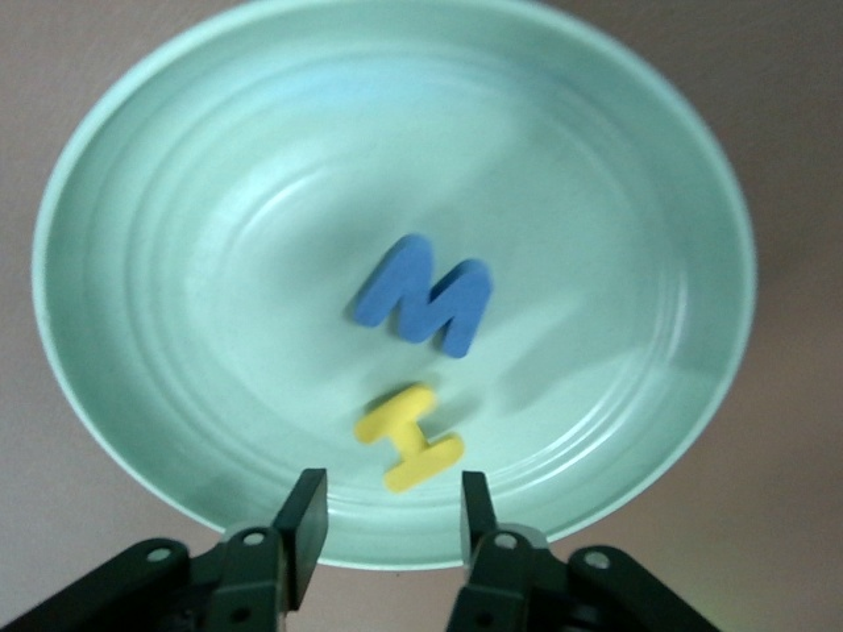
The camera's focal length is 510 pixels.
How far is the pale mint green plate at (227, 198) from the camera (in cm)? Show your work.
True size ≈ 18.5 cm
Edge pixels: (34, 284), (752, 284)
Apparent size = 752 - 34 = 718 px
Distance from the camera = focal length · true size / apparent size = 510 · 18.5 / 718 = 13.1 cm
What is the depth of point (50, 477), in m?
0.208
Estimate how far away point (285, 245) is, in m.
0.151
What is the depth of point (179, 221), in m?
0.143
